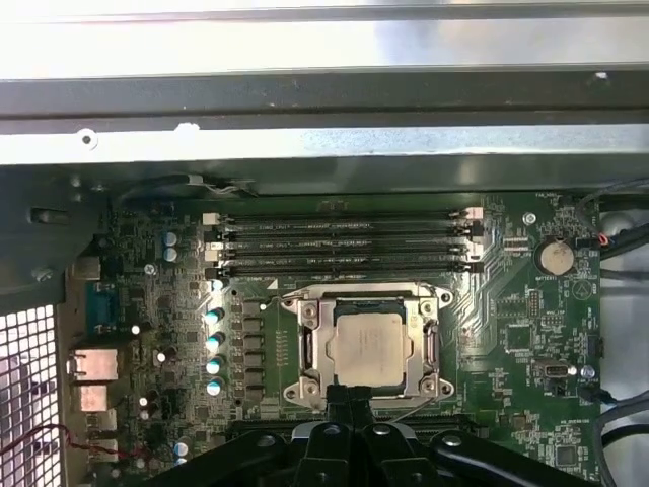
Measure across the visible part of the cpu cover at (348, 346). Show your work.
Actual size ~ 8.3 cm
Endpoints: (298, 348), (439, 343)
Size in the image = sqrt((439 - 298)**2 + (348 - 343)**2) = 141 px
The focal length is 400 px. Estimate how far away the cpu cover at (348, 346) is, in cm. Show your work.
Depth = focal length * actual size / size in the image = 400 * 8.3 / 141 = 23.5 cm
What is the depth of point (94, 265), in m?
0.214
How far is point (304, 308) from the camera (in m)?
0.234
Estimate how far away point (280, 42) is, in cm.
9.1
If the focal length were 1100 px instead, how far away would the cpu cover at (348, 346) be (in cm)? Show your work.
Depth = focal length * actual size / size in the image = 1100 * 8.3 / 141 = 64.8 cm
